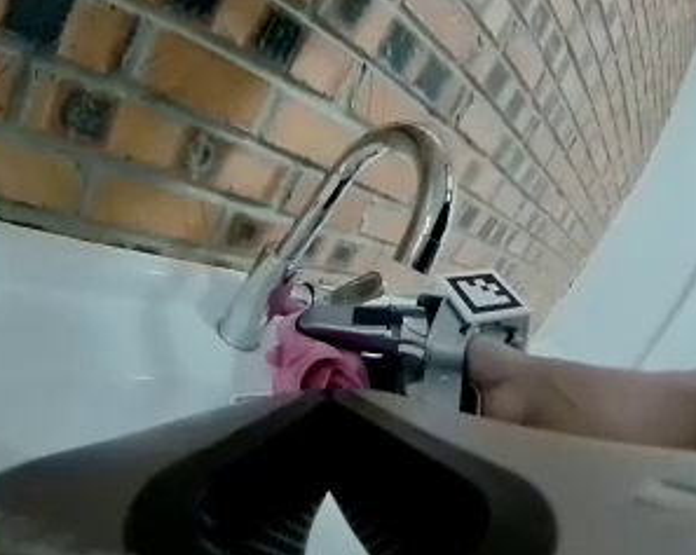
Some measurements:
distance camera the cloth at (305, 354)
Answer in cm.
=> 27.8 cm
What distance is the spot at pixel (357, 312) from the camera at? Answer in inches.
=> 11.7 in
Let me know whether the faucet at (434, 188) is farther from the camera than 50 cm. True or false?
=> False
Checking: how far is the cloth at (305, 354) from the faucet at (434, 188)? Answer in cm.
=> 16.2 cm
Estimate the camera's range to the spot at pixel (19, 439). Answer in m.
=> 0.178 m
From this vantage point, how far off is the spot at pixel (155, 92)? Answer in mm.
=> 225 mm
